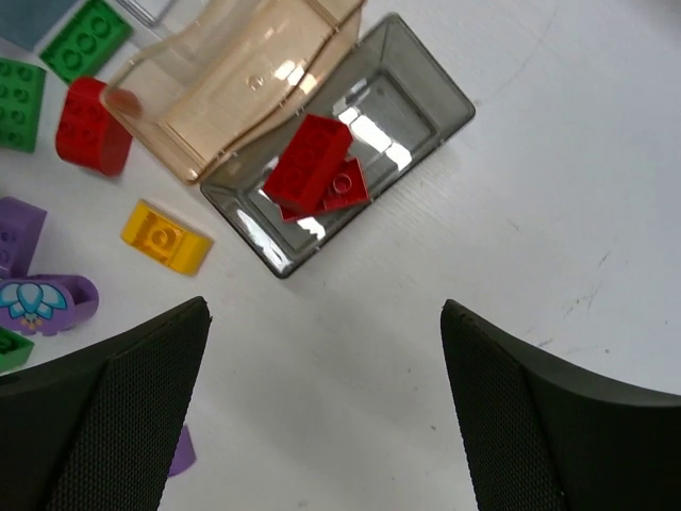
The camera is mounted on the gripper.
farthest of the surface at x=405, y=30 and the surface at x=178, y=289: The surface at x=178, y=289.
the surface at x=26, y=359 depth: 0.334 m.
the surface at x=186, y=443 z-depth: 0.335 m.
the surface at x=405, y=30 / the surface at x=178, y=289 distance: 0.245 m.
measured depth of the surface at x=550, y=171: 0.316 m.
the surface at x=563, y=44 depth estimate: 0.307 m.
